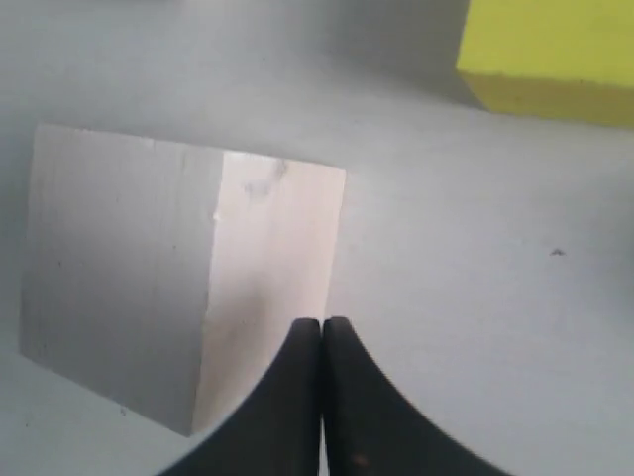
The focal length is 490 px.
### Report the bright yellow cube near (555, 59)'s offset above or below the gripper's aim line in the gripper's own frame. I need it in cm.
It's 6.8 centimeters up.

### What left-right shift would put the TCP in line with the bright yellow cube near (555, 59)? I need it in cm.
5.1 centimeters to the right, roughly.

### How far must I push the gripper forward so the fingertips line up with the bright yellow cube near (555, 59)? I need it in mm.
11 millimeters more.

